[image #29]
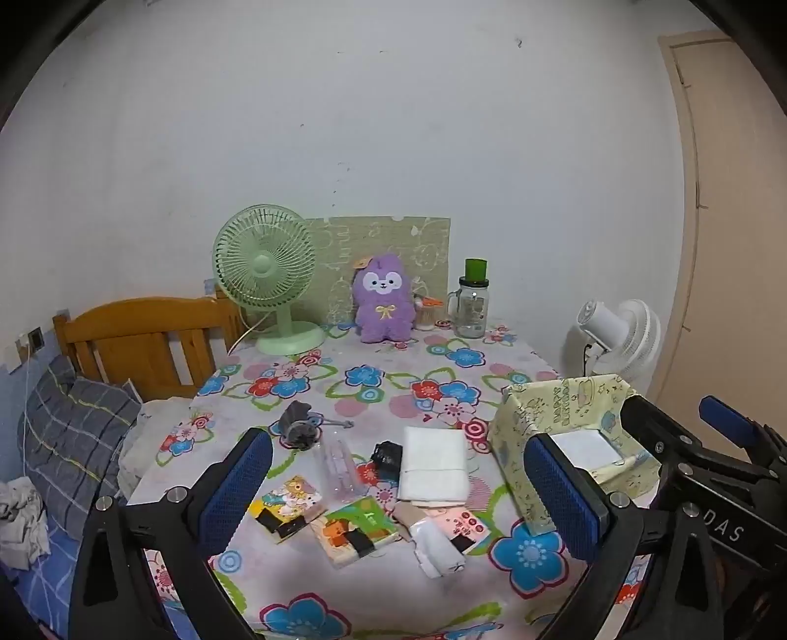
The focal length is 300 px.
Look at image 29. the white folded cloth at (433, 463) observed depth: 11.7 in
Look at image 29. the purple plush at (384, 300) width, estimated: 5.6 in
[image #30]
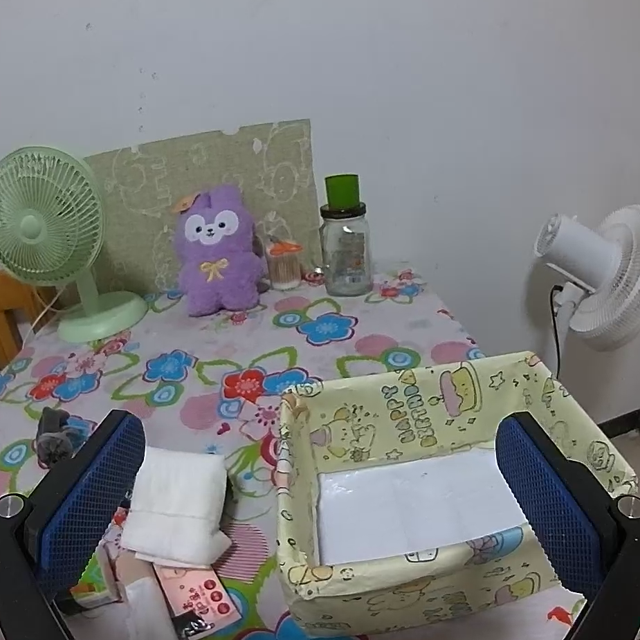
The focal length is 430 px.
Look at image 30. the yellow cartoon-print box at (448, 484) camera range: 11.9 in
